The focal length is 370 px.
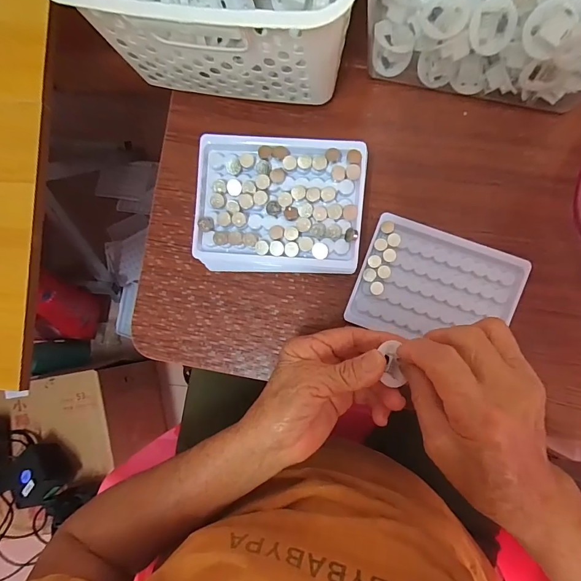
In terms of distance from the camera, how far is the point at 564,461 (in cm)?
68.9

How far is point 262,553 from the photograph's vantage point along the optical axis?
0.23 metres

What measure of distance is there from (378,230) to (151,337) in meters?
0.22

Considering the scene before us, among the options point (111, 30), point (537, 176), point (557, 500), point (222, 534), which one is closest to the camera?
point (557, 500)

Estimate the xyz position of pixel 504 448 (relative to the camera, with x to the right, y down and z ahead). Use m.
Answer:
(0.112, 0.084, 0.184)

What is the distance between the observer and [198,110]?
0.36 metres

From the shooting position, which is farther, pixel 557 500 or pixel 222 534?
pixel 222 534

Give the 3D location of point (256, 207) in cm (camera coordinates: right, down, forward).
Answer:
(-2.7, -6.4, 30.1)

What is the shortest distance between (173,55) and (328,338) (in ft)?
0.80

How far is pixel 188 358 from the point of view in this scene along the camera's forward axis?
33.5cm

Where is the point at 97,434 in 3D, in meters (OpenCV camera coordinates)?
(-0.352, 0.265, 0.655)

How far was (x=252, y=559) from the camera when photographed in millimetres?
223

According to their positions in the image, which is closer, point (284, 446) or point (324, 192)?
point (284, 446)

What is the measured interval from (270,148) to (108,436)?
1.979 ft

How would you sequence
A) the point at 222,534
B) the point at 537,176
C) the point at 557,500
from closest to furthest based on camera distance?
the point at 557,500 → the point at 222,534 → the point at 537,176

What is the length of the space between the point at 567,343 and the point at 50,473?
0.75 metres

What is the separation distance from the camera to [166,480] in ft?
0.91

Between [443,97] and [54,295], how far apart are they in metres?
0.75

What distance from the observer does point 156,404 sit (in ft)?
2.71

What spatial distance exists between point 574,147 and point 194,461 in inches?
15.71

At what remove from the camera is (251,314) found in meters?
0.34

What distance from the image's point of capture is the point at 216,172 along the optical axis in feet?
1.02

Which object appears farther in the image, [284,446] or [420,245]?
[420,245]
